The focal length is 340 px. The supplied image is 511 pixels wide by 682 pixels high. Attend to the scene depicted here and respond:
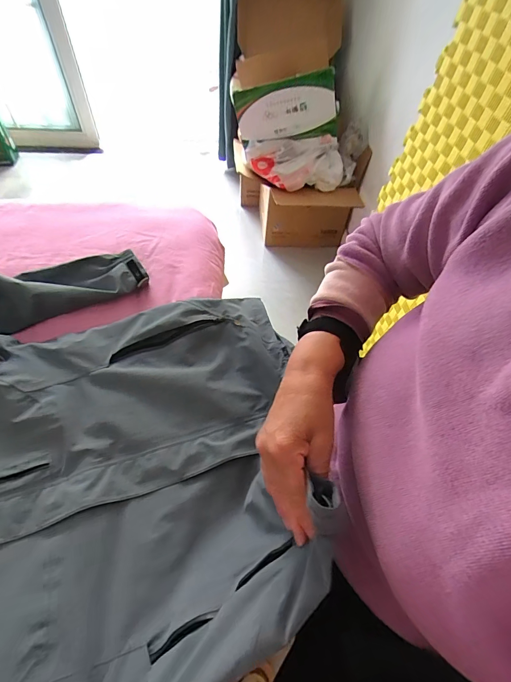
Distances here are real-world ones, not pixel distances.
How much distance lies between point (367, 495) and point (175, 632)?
0.810ft

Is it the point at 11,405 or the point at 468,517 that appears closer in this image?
the point at 468,517

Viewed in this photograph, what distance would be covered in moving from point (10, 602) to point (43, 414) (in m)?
0.224

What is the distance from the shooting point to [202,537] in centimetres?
42.9

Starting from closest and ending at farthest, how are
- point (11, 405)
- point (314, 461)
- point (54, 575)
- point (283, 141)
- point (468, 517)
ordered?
point (468, 517) < point (314, 461) < point (54, 575) < point (11, 405) < point (283, 141)

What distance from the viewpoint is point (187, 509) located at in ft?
1.471

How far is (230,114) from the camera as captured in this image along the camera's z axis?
77.91 inches

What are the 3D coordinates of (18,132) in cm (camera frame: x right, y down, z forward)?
(-124.4, -109.3, 180.0)

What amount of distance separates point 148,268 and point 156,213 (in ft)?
0.818

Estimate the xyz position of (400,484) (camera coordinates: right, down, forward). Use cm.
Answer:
(10.9, 10.7, 25.7)

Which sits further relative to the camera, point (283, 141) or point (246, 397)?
point (283, 141)

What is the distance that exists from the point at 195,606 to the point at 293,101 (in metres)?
1.388

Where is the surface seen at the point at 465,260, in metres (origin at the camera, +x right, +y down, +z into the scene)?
(0.150, -0.057, 0.246)

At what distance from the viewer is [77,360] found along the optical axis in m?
0.561

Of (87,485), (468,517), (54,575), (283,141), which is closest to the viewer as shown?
(468,517)

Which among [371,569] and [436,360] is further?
[371,569]

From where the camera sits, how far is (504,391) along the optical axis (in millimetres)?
188

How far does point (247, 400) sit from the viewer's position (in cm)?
53.8

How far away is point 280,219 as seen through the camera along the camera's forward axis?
1.471 m

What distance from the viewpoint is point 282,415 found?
0.313 m

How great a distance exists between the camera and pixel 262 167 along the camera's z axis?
1.268 meters

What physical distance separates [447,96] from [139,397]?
2.915 ft

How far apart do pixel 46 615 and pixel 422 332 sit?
0.487 m
